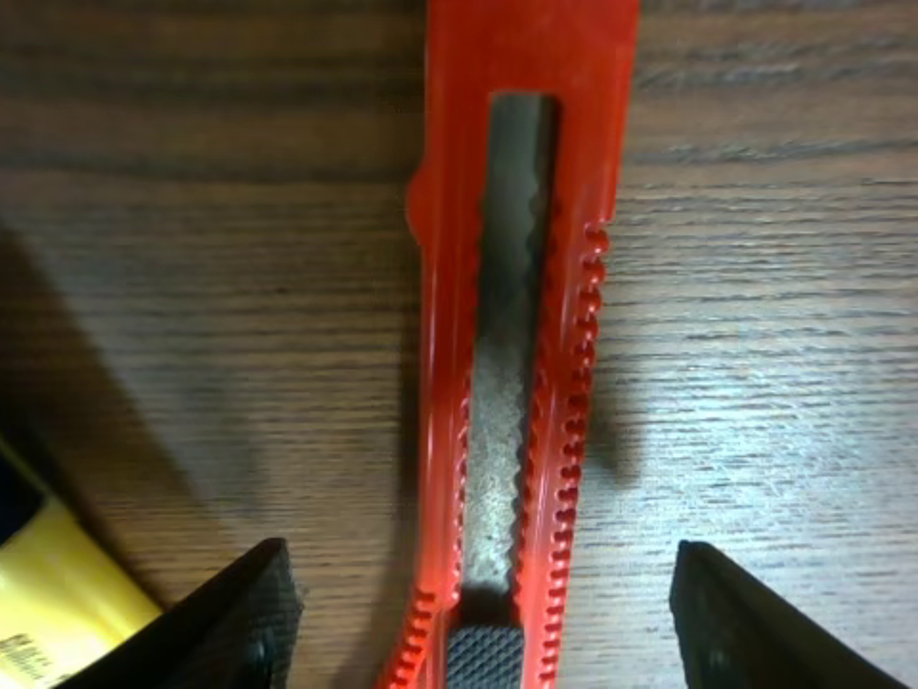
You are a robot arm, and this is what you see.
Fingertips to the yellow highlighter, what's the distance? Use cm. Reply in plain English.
My estimate: 6.9 centimeters.
